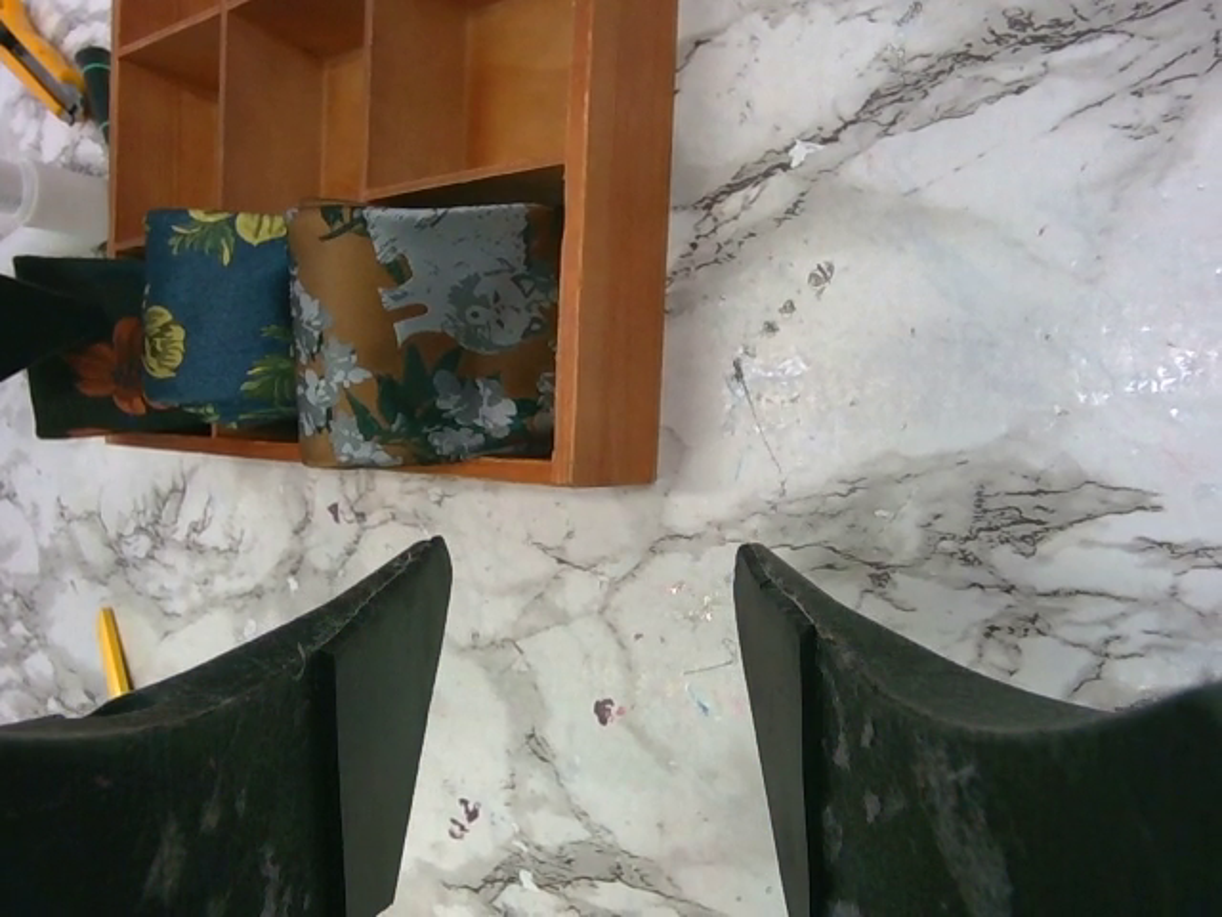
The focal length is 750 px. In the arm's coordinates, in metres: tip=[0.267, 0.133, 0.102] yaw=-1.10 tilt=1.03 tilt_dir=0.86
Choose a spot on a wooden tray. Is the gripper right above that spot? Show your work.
Wooden tray: pixel (249, 104)
Where the gripper would land: (757, 538)
Offset right in the picture ≈ -0.189 m
Offset up in the picture ≈ 0.170 m
Picture right, in the arm's axes = (cos(yaw), sin(yaw)) = (cos(-1.10), sin(-1.10)) = (0.454, -0.891)
Picture up, in the arm's axes = (-sin(yaw), cos(yaw)) = (0.891, 0.454)
Move = offset right × picture right + offset up × picture up = -0.189 × (0.454, -0.891) + 0.170 × (0.891, 0.454) = (0.066, 0.246) m
New position = tip + move = (0.267, 0.133) + (0.066, 0.246) = (0.333, 0.379) m
Length of the move = √(0.066² + 0.246²) = 0.255 m
Lined up (within 0.02 m)? 0.255 ≥ 0.02, so no
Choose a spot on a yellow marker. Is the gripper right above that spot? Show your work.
Yellow marker: pixel (107, 631)
Where the gripper would land: (757, 538)
Offset right in the picture ≈ -0.392 m
Offset up in the picture ≈ -0.058 m
Picture right, in the arm's axes = (cos(yaw), sin(yaw)) = (cos(-1.10), sin(-1.10)) = (0.454, -0.891)
Picture up, in the arm's axes = (-sin(yaw), cos(yaw)) = (0.891, 0.454)
Move = offset right × picture right + offset up × picture up = -0.392 × (0.454, -0.891) + (-0.058) × (0.891, 0.454) = (-0.230, 0.323) m
New position = tip + move = (0.267, 0.133) + (-0.230, 0.323) = (0.037, 0.456) m
Length of the move = √((-0.230)² + 0.323²) = 0.397 m
Lined up (within 0.02 m)? 0.397 ≥ 0.02, so no
